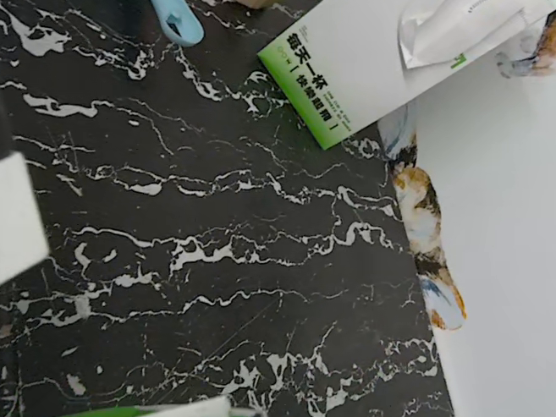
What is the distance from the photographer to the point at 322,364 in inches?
19.86

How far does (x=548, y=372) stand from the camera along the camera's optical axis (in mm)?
563

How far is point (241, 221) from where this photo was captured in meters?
0.499

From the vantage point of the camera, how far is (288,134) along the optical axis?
576mm

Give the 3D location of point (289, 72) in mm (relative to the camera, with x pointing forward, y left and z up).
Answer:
(566, -14, 127)

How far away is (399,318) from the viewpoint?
59.5 centimetres

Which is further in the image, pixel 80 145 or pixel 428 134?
pixel 428 134

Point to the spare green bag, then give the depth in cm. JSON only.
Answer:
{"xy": [409, 9], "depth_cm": 48.2}

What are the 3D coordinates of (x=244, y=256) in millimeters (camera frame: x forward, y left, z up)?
(488, 26, -38)

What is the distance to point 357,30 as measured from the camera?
0.516 metres

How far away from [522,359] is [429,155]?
0.244m

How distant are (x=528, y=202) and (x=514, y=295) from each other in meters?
0.095

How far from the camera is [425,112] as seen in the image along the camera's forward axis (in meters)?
0.687

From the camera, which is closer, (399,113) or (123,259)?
(123,259)

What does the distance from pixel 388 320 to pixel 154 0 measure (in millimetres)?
361

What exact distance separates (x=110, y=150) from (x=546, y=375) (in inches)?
18.38

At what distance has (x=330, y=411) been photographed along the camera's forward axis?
491 mm

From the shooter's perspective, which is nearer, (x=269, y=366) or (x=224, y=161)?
(x=269, y=366)
